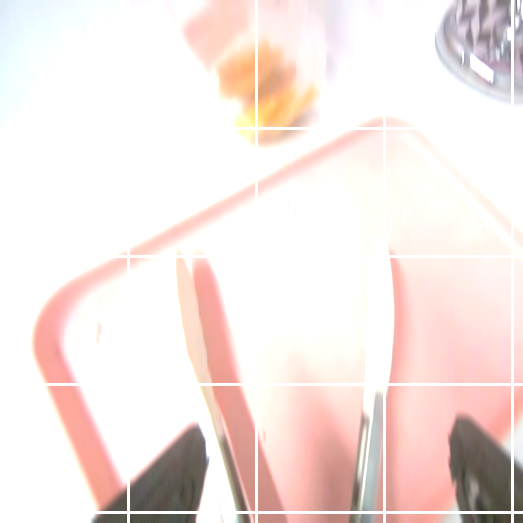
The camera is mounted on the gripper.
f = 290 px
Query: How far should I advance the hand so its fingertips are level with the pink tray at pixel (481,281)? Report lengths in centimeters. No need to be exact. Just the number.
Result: 13
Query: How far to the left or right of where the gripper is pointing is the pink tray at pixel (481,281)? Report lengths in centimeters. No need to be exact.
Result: 13 right
